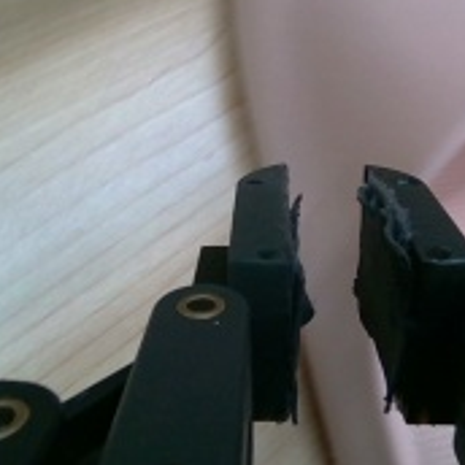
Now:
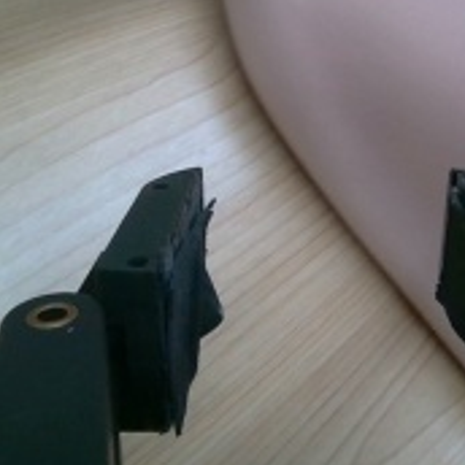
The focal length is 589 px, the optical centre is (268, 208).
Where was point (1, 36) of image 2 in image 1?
out of view
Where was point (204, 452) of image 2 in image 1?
out of view
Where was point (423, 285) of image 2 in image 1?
hidden
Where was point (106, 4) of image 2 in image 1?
out of view
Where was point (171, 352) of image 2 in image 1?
on the gripper
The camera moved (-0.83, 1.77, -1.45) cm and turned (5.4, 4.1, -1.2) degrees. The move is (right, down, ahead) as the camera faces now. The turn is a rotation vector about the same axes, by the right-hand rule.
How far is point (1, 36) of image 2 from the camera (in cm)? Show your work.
Same point in image 1: out of view, so can't triangulate
Estimated depth ~ 16.8 cm
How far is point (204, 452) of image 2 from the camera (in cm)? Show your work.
Same point in image 1: out of view, so can't triangulate
Estimated depth ~ 14.9 cm
